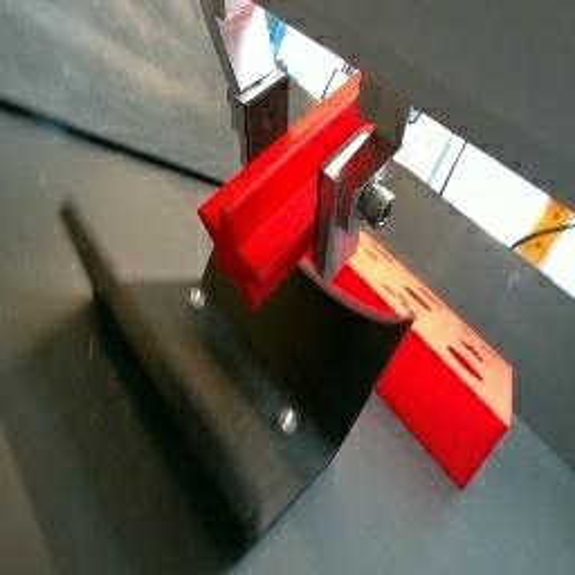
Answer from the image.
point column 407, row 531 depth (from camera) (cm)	18.6
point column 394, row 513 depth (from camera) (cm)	19.0
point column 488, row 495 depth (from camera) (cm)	27.1
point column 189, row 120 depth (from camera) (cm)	41.4
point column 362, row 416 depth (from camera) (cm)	24.5
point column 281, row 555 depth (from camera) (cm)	13.4
